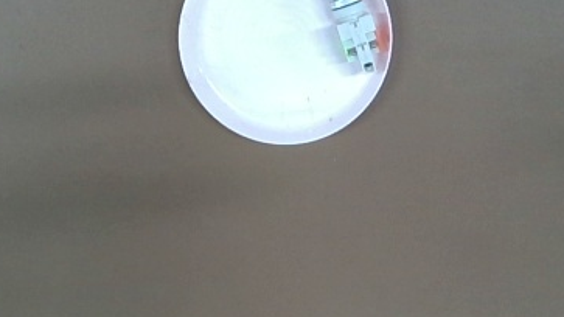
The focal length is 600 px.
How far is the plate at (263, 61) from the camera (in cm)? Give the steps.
Physical size ≈ 18.5 cm
Opposite edges: (179, 37), (390, 37)
Apparent size = 390 - 179 = 211 px
Depth = focal length * physical size / apparent size = 600 * 18.5 / 211 = 52.6 cm
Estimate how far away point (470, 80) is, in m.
0.535
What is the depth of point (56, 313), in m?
0.620
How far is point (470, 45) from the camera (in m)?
0.528
